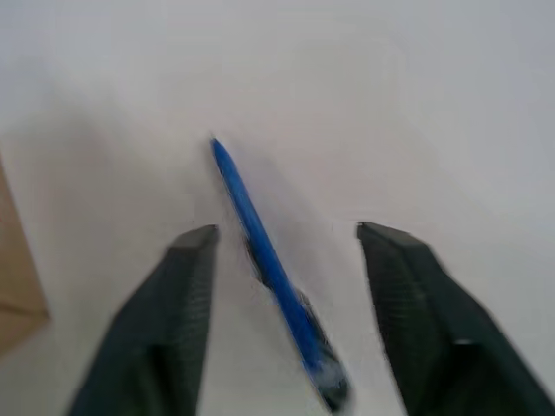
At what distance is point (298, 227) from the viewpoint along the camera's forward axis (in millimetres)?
142

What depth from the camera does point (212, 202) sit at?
15.5 cm

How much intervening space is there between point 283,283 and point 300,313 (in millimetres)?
12

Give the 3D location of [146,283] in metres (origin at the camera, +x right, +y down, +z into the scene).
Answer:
(-0.025, 0.016, 0.069)

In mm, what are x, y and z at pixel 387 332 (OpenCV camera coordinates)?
(28, 30, 81)

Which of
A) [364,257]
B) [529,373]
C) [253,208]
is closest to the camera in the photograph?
[529,373]

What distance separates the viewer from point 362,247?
0.101 meters

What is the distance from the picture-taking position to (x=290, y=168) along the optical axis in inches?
6.32

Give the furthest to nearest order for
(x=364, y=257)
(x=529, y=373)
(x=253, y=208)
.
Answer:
(x=253, y=208), (x=364, y=257), (x=529, y=373)

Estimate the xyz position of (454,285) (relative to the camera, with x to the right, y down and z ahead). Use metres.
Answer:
(0.036, 0.016, 0.067)

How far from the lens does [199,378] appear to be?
0.077 m

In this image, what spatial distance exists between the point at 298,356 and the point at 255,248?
0.133 feet

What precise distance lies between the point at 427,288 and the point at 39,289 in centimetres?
14.9

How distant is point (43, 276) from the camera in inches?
5.79

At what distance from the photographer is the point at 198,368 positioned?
7.5 cm

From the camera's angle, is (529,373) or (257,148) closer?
(529,373)

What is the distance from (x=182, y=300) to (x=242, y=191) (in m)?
0.081

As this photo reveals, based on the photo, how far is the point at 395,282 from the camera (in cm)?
7.6

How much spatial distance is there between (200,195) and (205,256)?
7.7 centimetres

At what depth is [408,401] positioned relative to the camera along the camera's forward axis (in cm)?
7.0

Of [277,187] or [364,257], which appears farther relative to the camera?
[277,187]
